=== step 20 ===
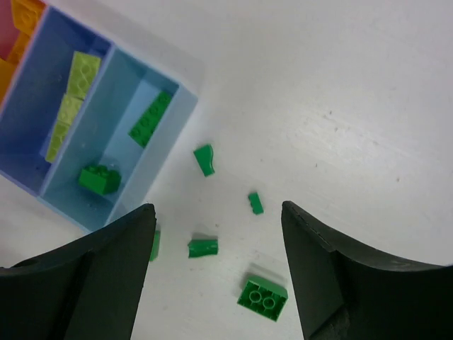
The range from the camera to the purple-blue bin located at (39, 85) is 29.0 cm.
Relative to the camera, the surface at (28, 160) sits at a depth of 31.6 cm.
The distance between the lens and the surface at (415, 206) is 29.7 cm.
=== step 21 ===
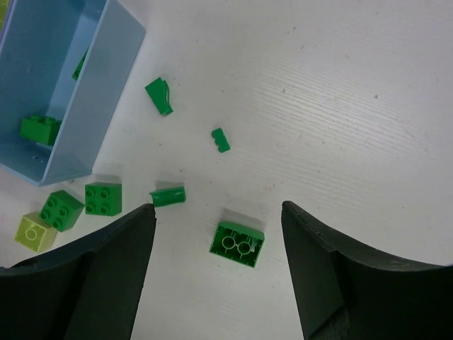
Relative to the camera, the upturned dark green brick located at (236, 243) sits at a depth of 27.7 cm.
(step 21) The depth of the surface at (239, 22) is 27.0 cm.
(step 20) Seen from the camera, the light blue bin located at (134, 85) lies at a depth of 31.3 cm.
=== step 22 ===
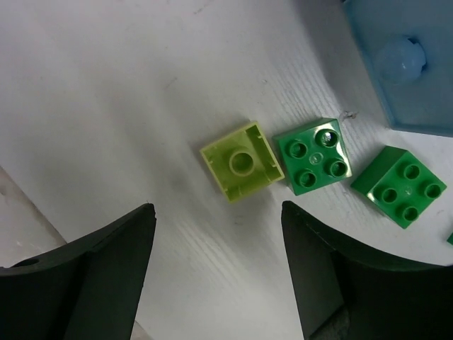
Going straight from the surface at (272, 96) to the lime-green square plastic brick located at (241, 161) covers 4.2 cm.
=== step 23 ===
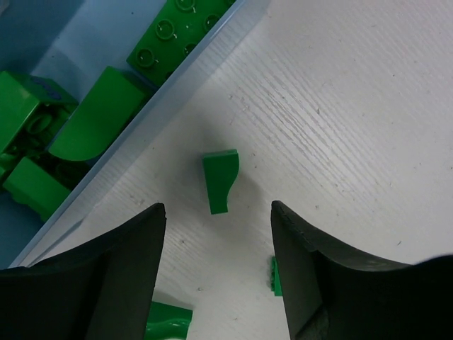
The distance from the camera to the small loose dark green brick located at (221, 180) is 14.8 cm.
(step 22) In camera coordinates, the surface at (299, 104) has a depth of 15.4 cm.
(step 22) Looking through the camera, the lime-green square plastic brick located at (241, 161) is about 14.1 cm away.
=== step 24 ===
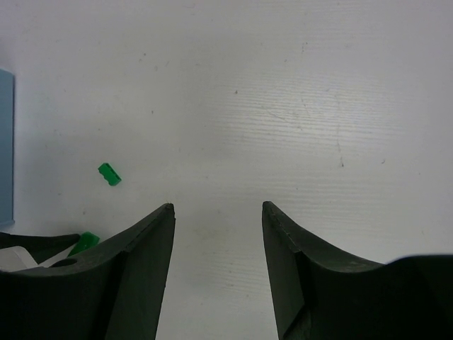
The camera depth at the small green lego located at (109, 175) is 28.5 cm.
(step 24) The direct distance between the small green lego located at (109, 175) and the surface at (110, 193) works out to 2.1 cm.
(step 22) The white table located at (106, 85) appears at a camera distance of 15.1 cm.
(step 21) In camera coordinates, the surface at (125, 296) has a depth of 10.5 cm.
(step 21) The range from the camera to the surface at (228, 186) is 29.0 cm.
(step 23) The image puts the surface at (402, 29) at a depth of 14.7 cm.
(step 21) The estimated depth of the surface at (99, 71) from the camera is 23.7 cm.
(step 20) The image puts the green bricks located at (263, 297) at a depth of 30.6 cm.
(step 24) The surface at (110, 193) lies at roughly 29.3 cm from the camera.
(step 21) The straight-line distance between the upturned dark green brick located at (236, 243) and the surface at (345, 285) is 21.3 cm.
